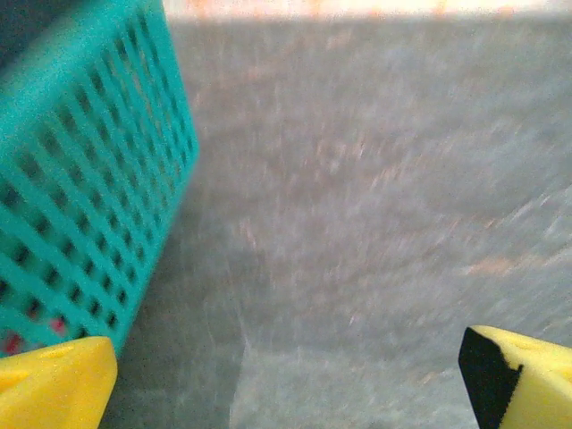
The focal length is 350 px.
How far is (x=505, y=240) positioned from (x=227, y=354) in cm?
18.3

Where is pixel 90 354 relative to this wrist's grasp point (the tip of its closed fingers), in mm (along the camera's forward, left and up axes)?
(-10, 47, 1)

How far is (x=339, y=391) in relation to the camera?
0.178 meters

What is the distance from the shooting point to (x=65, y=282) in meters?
0.130

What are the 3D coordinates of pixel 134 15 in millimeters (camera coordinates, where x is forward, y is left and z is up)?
(150, 63, 86)

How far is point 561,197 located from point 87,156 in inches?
11.10

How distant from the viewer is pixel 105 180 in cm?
14.6

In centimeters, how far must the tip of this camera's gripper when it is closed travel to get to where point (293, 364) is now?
10.4

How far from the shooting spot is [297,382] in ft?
0.595

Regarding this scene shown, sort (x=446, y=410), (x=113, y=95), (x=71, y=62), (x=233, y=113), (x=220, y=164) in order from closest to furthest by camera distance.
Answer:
(x=71, y=62) < (x=113, y=95) < (x=446, y=410) < (x=220, y=164) < (x=233, y=113)

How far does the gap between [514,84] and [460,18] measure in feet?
0.407

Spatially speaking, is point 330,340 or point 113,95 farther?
point 330,340

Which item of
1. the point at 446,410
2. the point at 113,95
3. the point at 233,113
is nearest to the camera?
the point at 113,95

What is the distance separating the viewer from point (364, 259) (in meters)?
0.220

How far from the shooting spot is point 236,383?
18.3cm

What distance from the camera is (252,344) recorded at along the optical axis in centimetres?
19.5

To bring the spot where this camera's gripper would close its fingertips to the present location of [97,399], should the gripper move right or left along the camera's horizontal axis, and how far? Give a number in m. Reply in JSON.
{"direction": "left", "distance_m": 0.047}

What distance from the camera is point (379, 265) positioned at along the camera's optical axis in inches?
8.51

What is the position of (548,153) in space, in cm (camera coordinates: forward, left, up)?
(25.8, -19.8, 4.6)

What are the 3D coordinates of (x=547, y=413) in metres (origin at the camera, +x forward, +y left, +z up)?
(0.064, -0.049, -0.037)

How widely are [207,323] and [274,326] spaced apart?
0.039 meters

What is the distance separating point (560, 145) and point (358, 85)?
166 mm

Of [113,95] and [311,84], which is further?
[311,84]

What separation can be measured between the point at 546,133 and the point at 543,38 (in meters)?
0.145

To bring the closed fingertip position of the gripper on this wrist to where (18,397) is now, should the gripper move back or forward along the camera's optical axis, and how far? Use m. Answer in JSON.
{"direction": "back", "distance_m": 0.030}

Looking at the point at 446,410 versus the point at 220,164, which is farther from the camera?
the point at 220,164

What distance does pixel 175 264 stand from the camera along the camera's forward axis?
0.750ft
